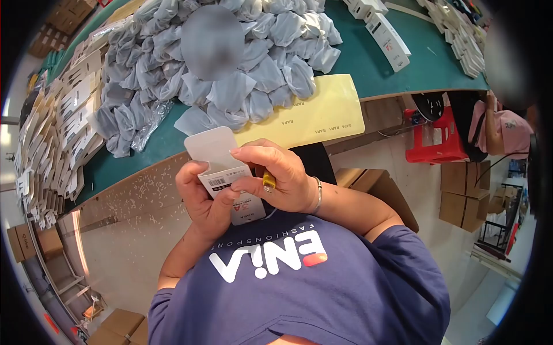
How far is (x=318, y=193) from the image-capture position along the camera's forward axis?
10.03 inches

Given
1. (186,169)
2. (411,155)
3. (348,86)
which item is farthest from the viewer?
(411,155)

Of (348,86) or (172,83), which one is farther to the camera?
(348,86)

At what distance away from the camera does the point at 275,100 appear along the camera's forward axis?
26.9cm

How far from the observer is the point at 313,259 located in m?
0.182

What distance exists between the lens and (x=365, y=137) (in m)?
1.018

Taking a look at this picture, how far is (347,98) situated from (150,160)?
0.401 m

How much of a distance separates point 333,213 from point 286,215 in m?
0.084

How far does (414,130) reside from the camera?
0.928 m

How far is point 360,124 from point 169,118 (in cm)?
36.3

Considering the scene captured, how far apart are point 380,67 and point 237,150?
35.6 centimetres

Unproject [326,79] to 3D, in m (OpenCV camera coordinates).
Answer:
(0.104, -0.174, 0.283)

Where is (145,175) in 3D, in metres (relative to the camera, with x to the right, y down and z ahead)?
(-0.887, 0.012, 1.056)

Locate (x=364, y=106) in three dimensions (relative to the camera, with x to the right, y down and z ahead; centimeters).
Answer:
(63.5, -45.2, 101.5)

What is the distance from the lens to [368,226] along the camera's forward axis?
26.8 cm

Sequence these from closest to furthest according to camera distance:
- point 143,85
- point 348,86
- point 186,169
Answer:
point 186,169 < point 143,85 < point 348,86

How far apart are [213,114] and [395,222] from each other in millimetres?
374

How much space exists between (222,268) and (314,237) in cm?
12.0

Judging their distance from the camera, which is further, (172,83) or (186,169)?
(172,83)

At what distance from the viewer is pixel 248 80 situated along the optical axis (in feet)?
0.816

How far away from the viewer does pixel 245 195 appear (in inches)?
9.46

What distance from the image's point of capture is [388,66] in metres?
0.280

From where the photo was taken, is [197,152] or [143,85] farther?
[143,85]
